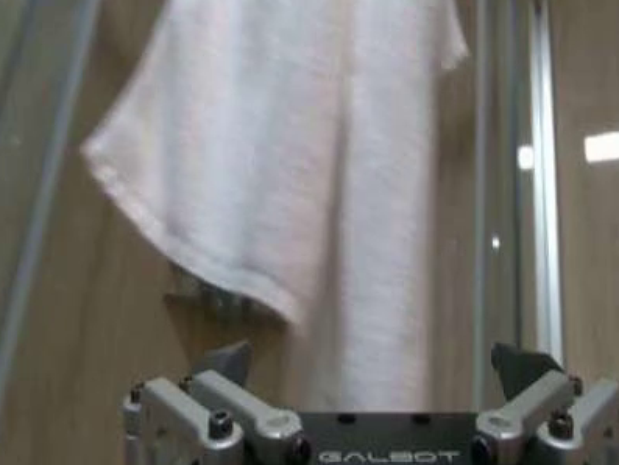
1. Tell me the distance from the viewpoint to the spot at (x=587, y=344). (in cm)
It's 98 cm away.
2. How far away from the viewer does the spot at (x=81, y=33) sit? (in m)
About 0.59 m.
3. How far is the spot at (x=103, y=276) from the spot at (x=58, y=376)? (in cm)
Roughly 18 cm in a straight line.
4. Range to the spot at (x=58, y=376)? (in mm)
About 1075 mm.
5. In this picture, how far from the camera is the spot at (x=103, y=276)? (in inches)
46 in from the camera.
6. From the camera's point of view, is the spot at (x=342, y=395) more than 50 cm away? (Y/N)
N.
